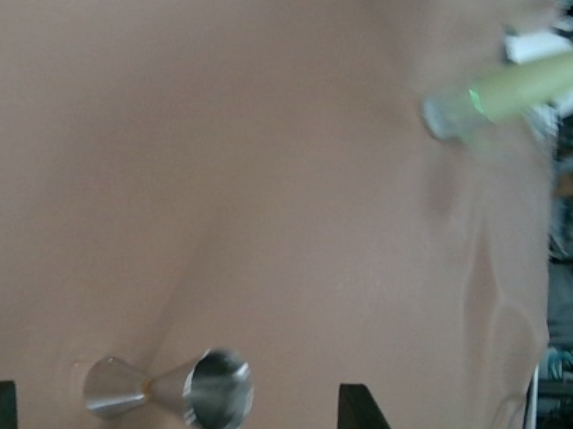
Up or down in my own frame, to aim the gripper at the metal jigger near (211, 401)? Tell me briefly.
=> It's down in the gripper's frame.
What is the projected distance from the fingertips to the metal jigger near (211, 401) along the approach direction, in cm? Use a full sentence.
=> The approach depth from the fingertips to the metal jigger near (211, 401) is about 15.4 cm.
